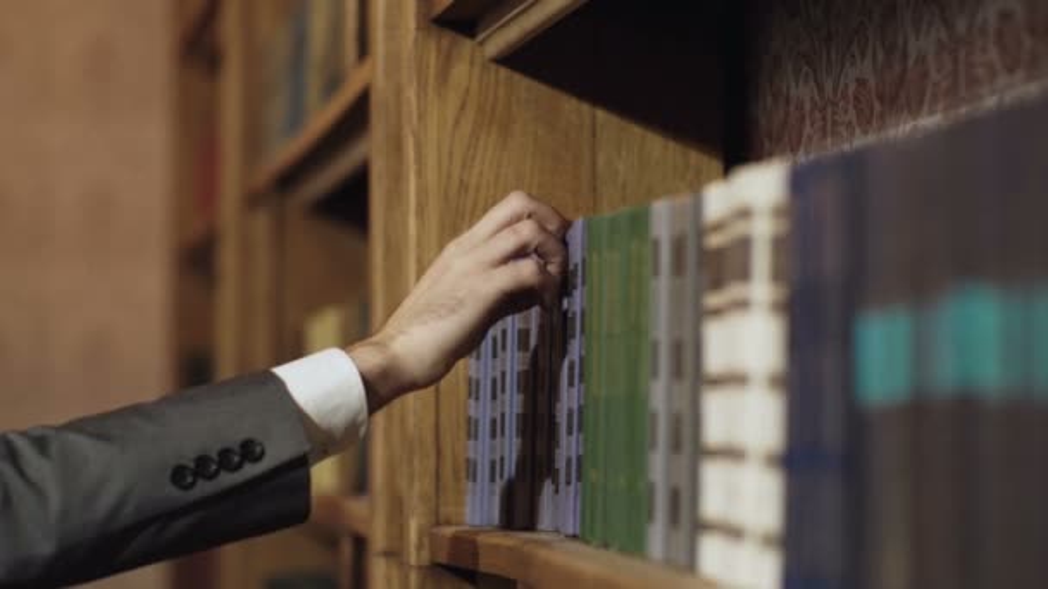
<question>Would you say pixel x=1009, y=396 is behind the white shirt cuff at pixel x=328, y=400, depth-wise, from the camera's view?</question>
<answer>no</answer>
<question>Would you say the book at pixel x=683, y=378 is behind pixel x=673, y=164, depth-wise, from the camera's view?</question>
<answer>no</answer>
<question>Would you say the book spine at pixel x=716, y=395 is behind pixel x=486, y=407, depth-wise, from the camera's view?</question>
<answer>no</answer>
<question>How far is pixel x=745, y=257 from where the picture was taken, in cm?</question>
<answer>124.3</answer>
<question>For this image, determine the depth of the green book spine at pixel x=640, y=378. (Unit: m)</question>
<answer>1.384</answer>
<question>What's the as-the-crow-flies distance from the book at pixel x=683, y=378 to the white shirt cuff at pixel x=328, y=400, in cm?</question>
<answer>32.3</answer>
